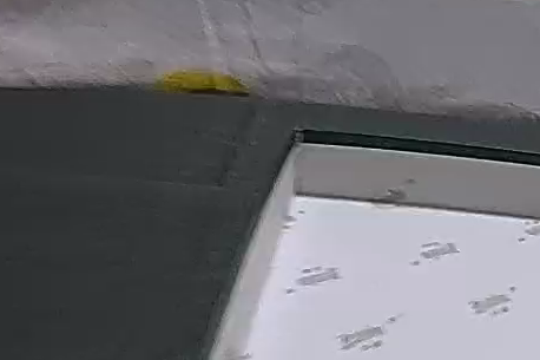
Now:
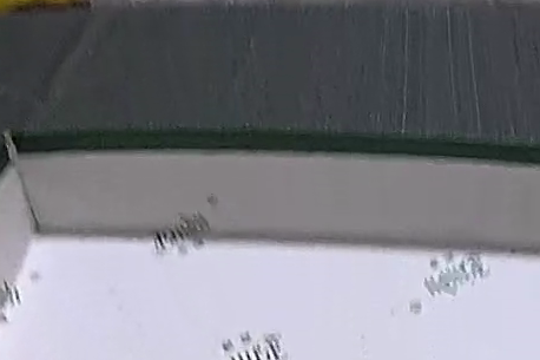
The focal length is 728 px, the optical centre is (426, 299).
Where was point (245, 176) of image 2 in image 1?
[430, 168]
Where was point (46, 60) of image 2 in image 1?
[235, 123]
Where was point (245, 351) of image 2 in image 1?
[435, 248]
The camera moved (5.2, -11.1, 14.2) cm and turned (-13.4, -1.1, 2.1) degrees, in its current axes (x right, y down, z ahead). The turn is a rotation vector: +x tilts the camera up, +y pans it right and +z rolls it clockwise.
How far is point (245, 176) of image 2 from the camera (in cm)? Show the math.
In image 1: (430, 168)
Lens distortion: small
With the camera's turn undone = (430, 168) rotated by (13.4, 1.1, -2.1) degrees = (436, -19)
Parallax in y = -19 - 176 = -195 px
Pixels from centre = -19 - 299 = -318 px
Depth = (focal length * move down - pixels from centre * move ahead) / parallax = (728 * (-11.1) - (-318) * 14.2) / (-195) = (-8080.8 - (-4515.6)) / (-195) = -3565.2 / (-195) = 18.3 cm
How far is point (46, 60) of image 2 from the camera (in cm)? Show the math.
In image 1: (235, 123)
Lens distortion: too large to triangulate
Estimated depth: about 29.8 cm
